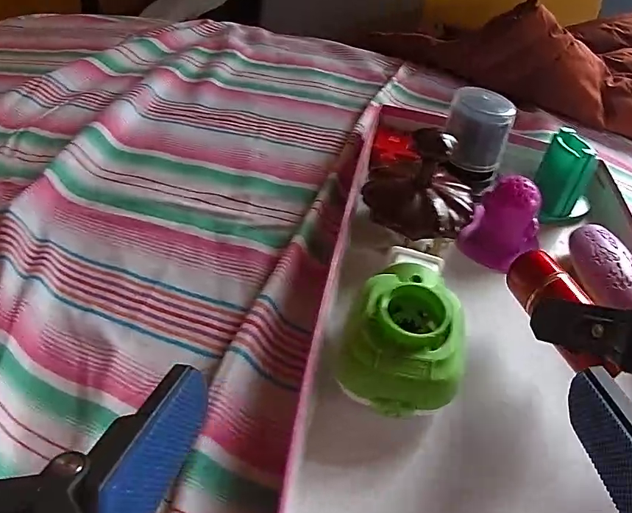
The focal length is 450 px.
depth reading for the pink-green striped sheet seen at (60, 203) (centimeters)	26.8
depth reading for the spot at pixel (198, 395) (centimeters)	11.2
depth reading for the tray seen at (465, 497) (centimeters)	15.8
